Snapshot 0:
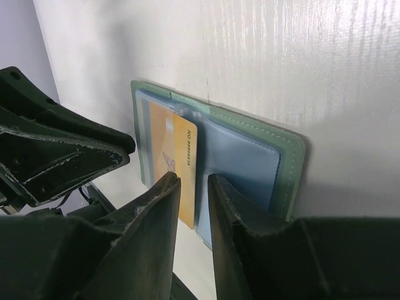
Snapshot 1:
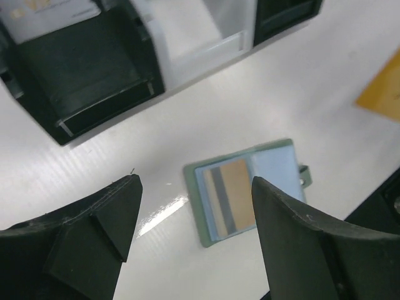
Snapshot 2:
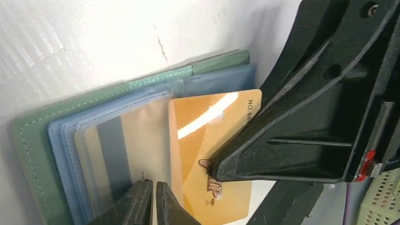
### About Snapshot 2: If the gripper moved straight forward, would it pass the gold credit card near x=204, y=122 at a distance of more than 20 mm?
Yes.

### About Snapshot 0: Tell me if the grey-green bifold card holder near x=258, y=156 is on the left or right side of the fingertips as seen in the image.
right

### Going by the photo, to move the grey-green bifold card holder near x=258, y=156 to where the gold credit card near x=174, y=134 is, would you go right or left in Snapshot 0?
left

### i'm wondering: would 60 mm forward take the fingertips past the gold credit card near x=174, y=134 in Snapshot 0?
Yes.

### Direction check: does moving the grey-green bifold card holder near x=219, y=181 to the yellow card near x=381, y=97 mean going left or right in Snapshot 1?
right

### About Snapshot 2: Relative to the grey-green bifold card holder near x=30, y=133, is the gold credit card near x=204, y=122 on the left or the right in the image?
right

